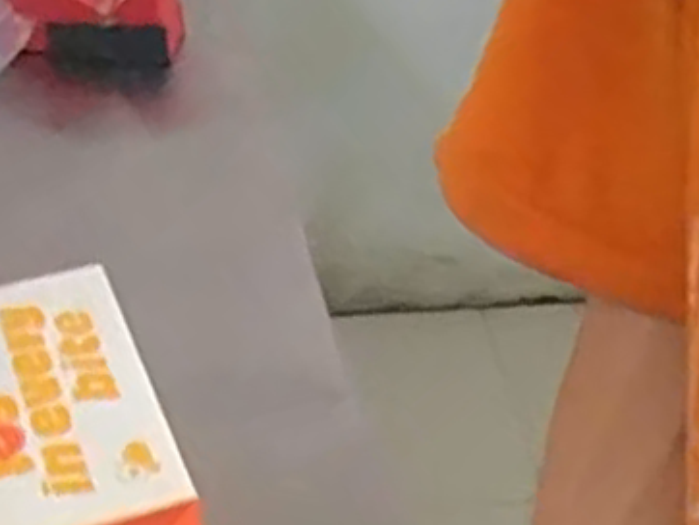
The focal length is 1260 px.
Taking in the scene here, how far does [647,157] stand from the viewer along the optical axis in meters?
0.385

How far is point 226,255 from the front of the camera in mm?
1218

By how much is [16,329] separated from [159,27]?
0.507 metres

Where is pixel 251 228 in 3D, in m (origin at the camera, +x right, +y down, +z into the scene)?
(-0.096, -0.033, 1.235)

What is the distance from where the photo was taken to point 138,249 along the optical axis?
114.7 centimetres

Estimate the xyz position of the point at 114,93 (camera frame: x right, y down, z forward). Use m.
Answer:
(-0.202, -0.145, 1.082)

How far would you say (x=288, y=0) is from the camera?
1.239m

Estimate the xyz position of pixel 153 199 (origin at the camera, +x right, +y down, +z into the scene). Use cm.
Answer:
(-17.8, -5.7, 114.1)

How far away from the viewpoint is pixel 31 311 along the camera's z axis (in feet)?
2.130

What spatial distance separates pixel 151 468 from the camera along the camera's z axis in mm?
576

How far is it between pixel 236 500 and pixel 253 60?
42.8 cm

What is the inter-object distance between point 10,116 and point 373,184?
441mm

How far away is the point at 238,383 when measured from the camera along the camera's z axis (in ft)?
4.072

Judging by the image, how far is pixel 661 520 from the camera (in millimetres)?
395

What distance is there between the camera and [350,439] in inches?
51.34

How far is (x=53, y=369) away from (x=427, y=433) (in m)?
0.765
